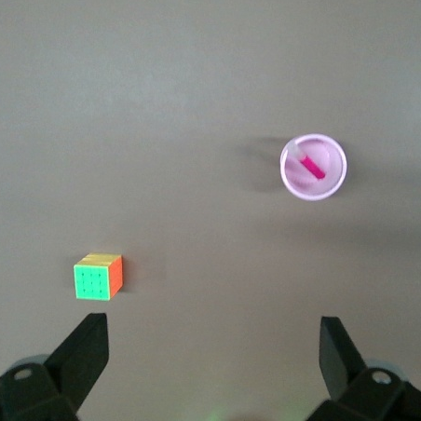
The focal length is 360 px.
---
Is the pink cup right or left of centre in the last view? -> Right.
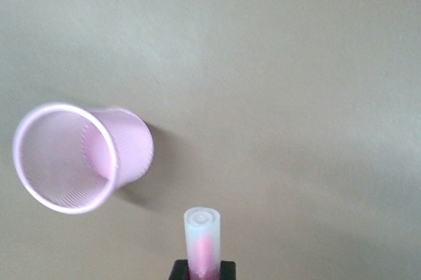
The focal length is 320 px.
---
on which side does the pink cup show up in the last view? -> Left.
